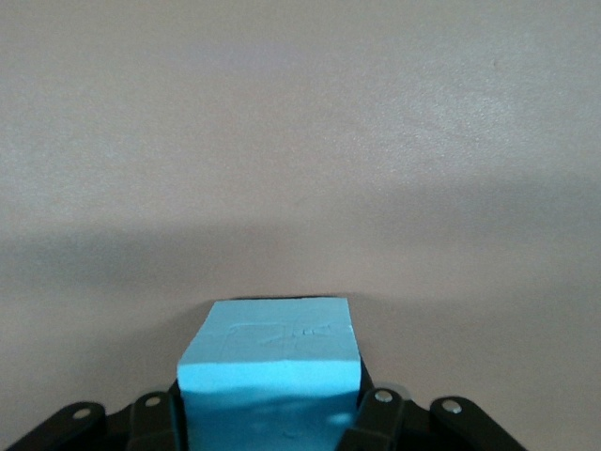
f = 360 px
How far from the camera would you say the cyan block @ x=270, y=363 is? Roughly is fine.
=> Approximately 121 mm.
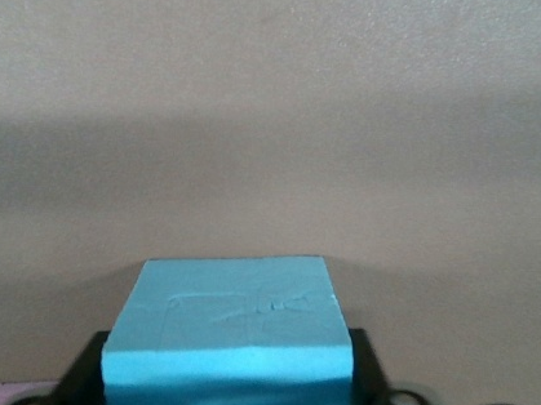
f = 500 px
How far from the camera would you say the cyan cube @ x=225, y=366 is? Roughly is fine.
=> Approximately 122 mm.
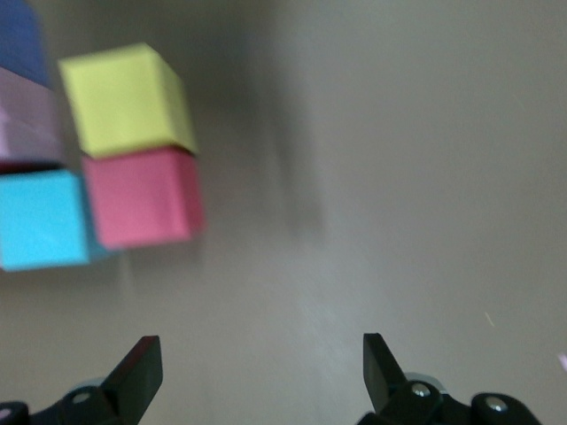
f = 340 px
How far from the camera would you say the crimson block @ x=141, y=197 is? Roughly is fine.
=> Approximately 240 mm.
